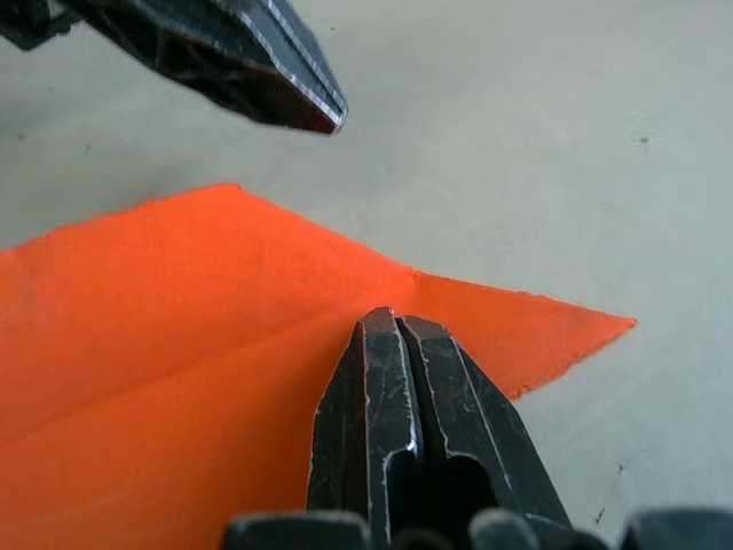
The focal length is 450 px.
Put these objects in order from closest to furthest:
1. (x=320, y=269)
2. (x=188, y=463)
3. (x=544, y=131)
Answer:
(x=188, y=463), (x=320, y=269), (x=544, y=131)

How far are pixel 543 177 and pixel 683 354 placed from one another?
0.063m

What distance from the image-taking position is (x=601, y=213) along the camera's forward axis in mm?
129

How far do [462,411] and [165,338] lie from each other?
0.071 m

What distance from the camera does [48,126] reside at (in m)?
0.153

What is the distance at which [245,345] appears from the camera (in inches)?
4.04

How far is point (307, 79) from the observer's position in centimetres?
9.6

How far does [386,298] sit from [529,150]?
0.247 feet

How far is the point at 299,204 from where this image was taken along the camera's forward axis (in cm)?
13.3

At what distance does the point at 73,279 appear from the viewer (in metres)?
0.109

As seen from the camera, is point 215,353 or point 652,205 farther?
point 652,205

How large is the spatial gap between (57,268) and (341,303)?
7.1 centimetres

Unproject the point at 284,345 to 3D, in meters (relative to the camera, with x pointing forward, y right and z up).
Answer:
(0.103, -0.019, -0.017)

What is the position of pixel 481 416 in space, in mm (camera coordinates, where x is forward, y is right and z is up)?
(64, 16, -20)

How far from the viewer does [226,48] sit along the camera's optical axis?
3.41 inches

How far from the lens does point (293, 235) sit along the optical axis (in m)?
0.120

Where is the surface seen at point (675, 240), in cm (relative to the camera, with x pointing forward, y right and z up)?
(12.3, 8.5, 0.9)

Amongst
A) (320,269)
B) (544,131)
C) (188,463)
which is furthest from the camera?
(544,131)

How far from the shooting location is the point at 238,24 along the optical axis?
0.279 ft

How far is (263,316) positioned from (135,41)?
64mm

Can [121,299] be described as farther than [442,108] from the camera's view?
No

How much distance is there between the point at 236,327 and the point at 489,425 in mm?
64
